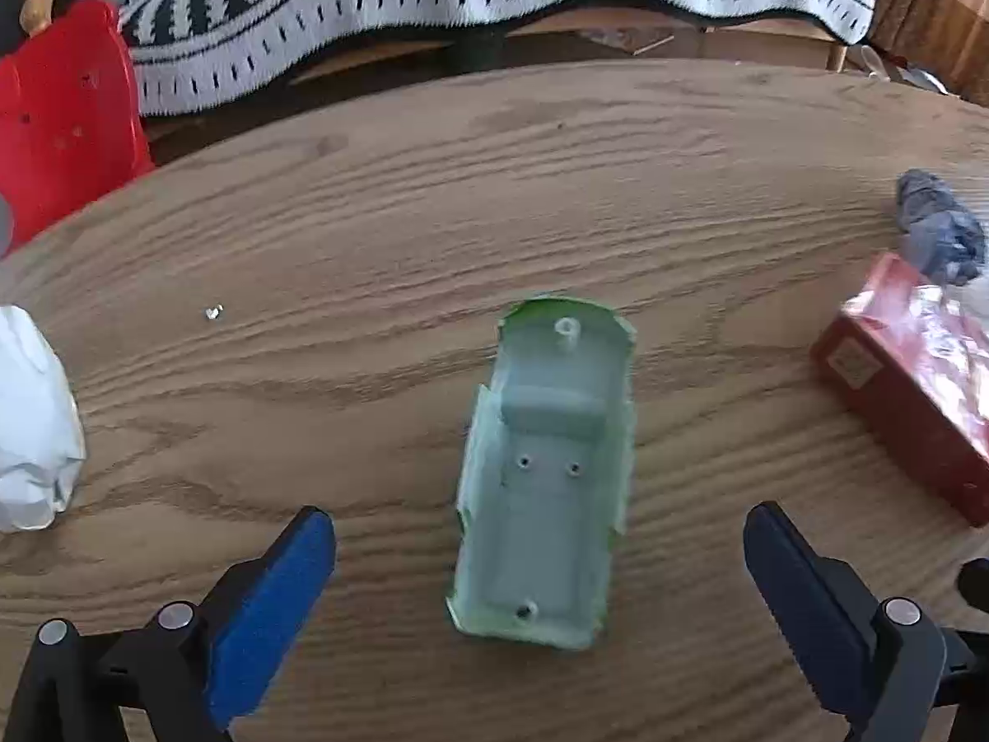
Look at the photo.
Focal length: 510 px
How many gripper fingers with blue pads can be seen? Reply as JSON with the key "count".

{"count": 2}

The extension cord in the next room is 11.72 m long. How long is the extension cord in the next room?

11.72 m

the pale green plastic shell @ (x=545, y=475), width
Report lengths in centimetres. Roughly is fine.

4 cm.

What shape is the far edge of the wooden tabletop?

It is a smooth, rounded curve.

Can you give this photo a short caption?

Hollow green plastic shell between gripper fingers

